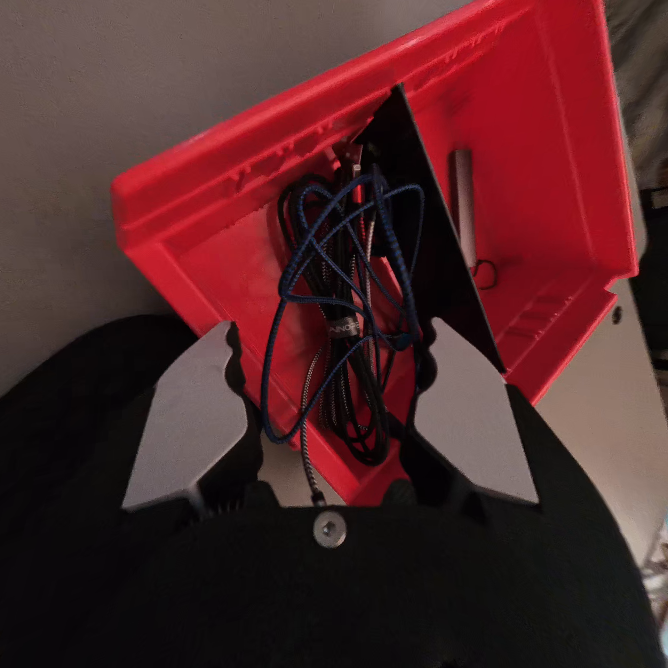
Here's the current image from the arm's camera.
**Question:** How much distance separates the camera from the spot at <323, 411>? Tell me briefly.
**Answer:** Roughly 22.1 centimeters.

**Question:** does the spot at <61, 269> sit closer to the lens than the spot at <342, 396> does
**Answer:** Yes.

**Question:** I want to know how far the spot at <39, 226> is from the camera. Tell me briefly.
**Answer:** 14.7 centimeters, roughly.

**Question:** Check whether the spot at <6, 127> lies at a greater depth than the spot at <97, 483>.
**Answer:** Yes.

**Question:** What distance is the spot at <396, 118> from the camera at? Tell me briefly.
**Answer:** 14.8 centimeters or so.

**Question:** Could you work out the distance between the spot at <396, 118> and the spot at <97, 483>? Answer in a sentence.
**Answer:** My estimate is 19.0 centimeters.

